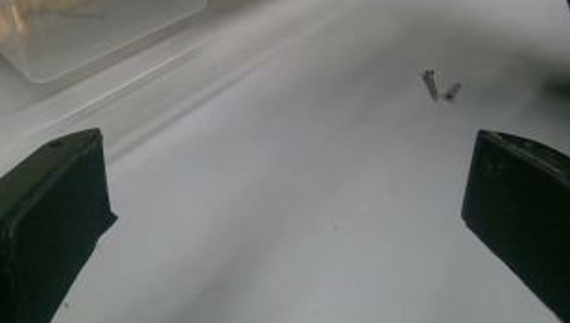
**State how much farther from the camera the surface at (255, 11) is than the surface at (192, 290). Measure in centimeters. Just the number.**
13.2

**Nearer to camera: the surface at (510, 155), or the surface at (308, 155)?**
surface at (510, 155)

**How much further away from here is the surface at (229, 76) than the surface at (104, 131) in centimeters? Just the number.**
4.7

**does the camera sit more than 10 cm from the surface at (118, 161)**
Yes.

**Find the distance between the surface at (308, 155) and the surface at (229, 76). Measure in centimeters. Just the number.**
7.1

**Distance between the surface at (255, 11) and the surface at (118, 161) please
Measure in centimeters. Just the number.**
16.3

